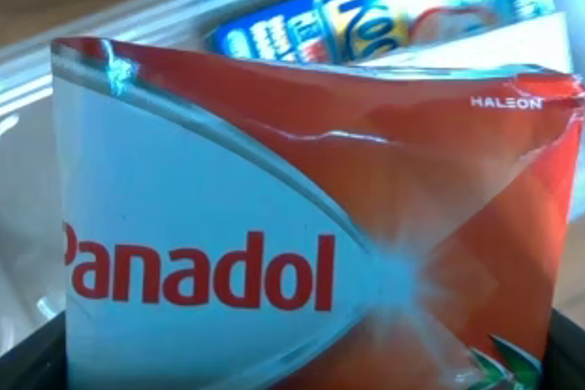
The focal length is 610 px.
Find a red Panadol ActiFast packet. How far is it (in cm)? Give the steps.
Location: (315, 208)
Opposite edges: (67, 242), (560, 250)
Apparent span = sqrt((560 - 67)^2 + (250 - 242)^2) = 493 px
Actual span: about 6.1 cm
Depth = focal length * actual span / apparent span = 610 * 6.1 / 493 = 7.5 cm
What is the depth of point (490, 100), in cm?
7.4
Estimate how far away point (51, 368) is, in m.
0.073
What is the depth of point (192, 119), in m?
0.073
